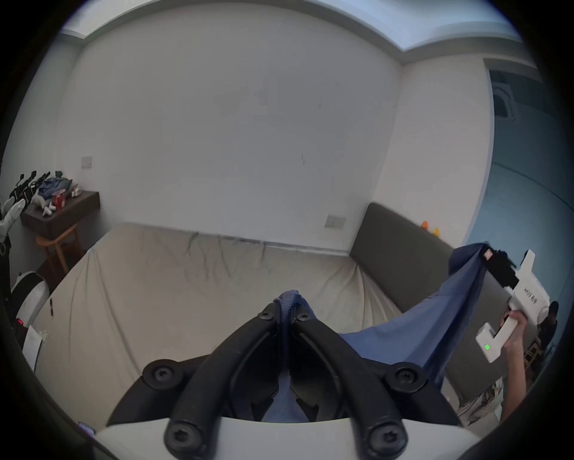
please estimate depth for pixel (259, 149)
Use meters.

1.000 m

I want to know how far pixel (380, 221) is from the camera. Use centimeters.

114.3 cm

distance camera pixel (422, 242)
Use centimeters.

76.7 cm

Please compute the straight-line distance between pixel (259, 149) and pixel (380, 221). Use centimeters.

99.1 cm

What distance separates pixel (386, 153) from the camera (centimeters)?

116.3 cm

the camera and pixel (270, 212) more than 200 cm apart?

No

